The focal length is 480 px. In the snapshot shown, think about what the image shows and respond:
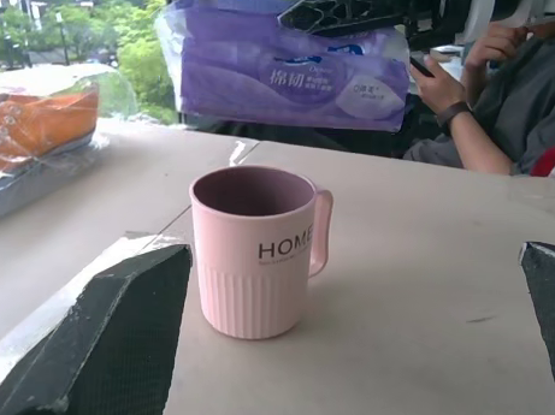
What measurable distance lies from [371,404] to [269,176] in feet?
0.525

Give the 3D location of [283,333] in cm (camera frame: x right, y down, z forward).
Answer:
(0.5, 8.8, 32.5)

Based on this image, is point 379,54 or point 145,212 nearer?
point 379,54

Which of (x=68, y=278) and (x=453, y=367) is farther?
(x=68, y=278)

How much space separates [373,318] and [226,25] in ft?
0.728

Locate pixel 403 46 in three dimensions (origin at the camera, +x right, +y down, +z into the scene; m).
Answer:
(0.078, -0.100, 0.292)

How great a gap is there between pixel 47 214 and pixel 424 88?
2.238ft

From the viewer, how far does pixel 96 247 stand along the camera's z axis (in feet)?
1.387

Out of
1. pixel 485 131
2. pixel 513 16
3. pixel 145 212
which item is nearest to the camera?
pixel 513 16

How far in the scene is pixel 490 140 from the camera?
0.825m

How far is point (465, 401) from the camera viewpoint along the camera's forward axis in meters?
0.276

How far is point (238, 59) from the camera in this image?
0.997 ft

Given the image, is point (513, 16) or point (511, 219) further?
point (511, 219)

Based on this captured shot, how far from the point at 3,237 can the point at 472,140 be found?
72.0cm

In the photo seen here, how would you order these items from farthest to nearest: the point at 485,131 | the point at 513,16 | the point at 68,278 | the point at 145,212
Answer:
the point at 485,131, the point at 145,212, the point at 68,278, the point at 513,16

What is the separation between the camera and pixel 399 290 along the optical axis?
0.372 metres

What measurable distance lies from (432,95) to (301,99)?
638mm

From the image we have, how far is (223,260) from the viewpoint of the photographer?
0.954 feet

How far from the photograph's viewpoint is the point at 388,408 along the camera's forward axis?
10.68 inches

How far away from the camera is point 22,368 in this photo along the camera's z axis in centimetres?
6.3

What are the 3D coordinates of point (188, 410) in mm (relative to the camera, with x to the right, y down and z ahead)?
(-50, 116, 268)

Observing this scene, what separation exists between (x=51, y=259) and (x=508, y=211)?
1.525 feet

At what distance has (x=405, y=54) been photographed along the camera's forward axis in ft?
0.962
